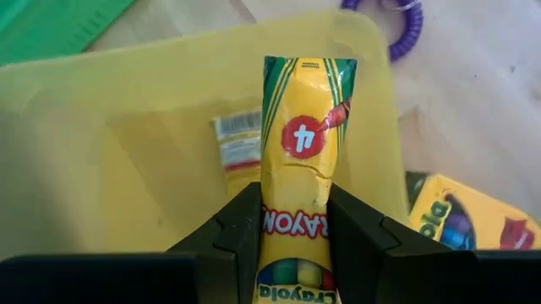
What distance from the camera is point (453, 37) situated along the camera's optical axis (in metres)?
0.161

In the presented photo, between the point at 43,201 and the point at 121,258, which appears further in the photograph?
the point at 43,201

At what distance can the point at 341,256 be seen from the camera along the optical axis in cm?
8.2

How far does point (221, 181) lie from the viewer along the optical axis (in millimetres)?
171

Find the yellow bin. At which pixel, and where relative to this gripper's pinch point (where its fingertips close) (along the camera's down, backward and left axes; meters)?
(101, 169), offset (-0.006, -0.078, 0.125)

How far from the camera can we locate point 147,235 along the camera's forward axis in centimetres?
17.8

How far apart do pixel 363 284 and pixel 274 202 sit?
32 mm

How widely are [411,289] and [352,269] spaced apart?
0.026 metres

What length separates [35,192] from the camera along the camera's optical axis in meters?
0.162

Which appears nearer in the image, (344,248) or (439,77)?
(344,248)

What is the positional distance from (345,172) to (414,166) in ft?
0.132

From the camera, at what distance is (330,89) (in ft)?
0.286

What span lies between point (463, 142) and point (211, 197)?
151 millimetres

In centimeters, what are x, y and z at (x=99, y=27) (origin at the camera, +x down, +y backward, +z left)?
(-8.6, -18.8, 11.7)

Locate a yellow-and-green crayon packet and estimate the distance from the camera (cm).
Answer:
(303, 144), 8.4 cm

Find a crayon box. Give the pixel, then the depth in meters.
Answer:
[461, 221], 0.126 meters

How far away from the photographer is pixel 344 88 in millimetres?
89

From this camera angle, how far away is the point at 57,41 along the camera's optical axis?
0.175 m

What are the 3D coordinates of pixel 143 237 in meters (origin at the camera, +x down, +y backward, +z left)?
(0.056, -0.178, 0.082)

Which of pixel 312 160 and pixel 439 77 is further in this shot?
pixel 439 77
